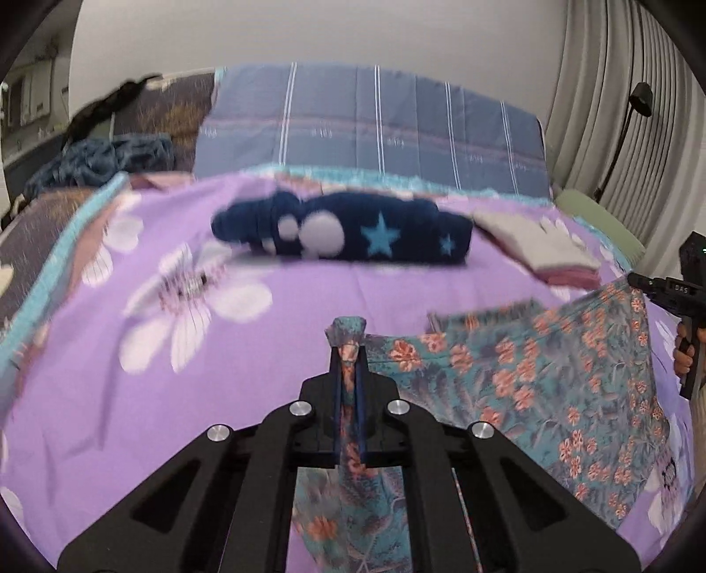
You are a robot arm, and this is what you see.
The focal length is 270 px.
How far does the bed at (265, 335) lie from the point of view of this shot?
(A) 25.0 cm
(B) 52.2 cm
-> A
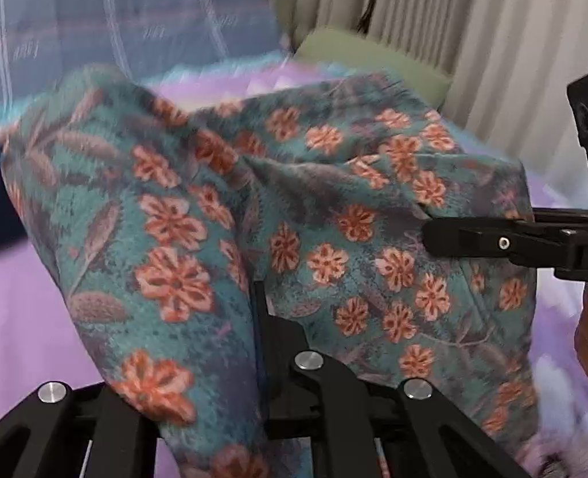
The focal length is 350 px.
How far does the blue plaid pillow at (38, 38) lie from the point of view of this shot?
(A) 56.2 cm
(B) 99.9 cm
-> A
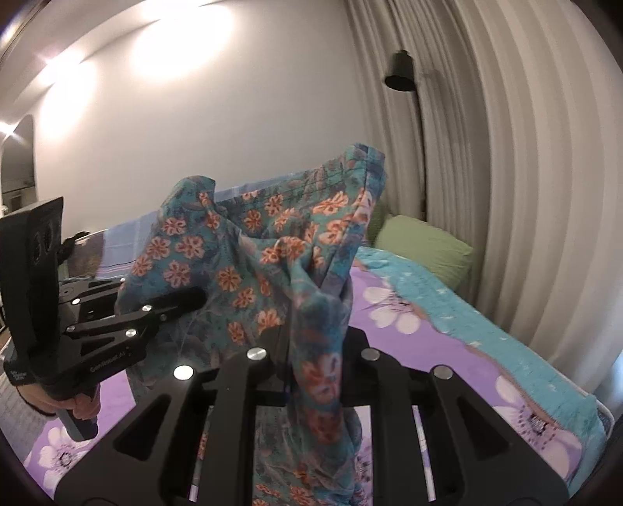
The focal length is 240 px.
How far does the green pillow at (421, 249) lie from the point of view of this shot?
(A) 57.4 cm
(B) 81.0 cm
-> B
